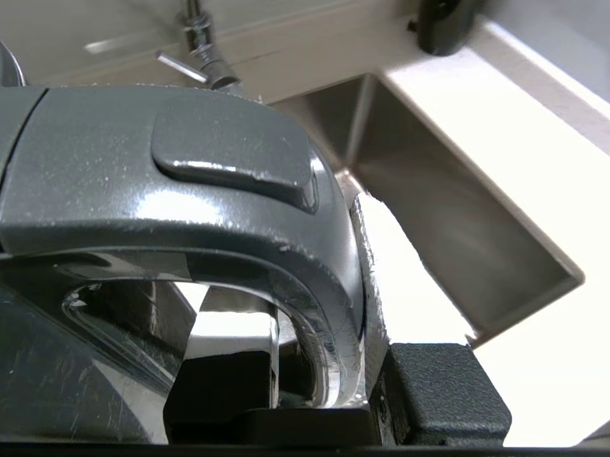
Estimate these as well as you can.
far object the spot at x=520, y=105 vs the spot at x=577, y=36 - the spot at x=520, y=105
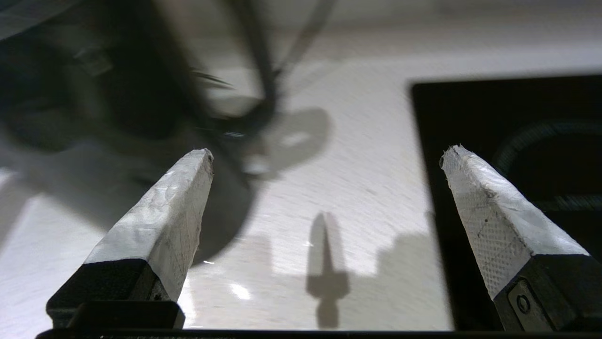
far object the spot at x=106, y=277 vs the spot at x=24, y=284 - the spot at x=24, y=284
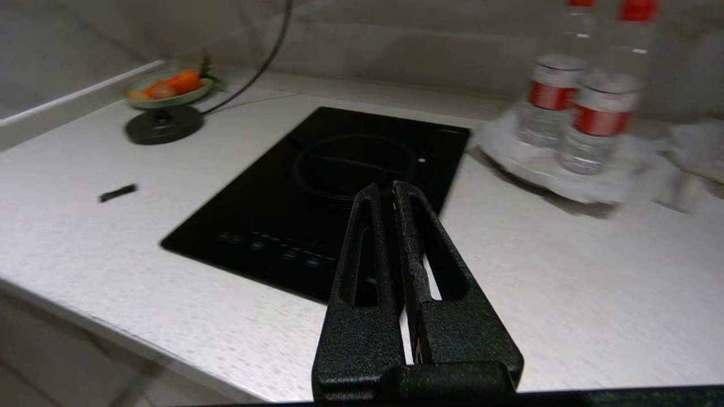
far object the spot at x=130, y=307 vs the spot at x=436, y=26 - the spot at x=436, y=26
